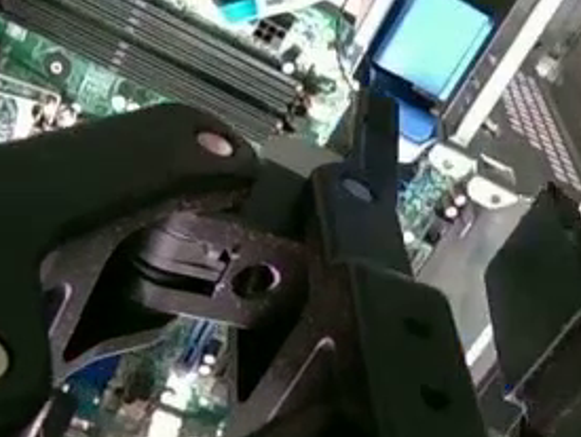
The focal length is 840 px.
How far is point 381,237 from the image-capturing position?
11.0 cm

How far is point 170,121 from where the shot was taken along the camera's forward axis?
0.111m

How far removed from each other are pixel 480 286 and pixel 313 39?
0.425ft

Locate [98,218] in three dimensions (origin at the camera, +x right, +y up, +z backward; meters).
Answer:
(-0.020, 0.000, -0.091)

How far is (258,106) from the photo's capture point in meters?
0.384

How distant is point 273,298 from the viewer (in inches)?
4.41

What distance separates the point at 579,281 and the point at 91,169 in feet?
0.244

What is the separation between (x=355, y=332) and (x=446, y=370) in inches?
0.40

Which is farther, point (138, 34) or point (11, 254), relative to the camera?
point (138, 34)

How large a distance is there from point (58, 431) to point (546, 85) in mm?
288

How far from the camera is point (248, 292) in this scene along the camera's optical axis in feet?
0.368

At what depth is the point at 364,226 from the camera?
11.1 cm

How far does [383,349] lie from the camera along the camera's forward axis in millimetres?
84

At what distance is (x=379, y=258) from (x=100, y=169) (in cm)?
3.5

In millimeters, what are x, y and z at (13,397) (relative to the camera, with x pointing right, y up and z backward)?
(-21, -14, -68)

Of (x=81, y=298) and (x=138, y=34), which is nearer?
(x=81, y=298)

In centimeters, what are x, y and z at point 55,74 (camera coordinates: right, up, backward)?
(-10.4, 6.4, -39.3)

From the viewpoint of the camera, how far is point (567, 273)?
0.426 feet

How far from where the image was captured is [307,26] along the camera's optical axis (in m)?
0.367

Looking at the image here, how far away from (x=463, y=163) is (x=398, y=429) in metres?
0.172
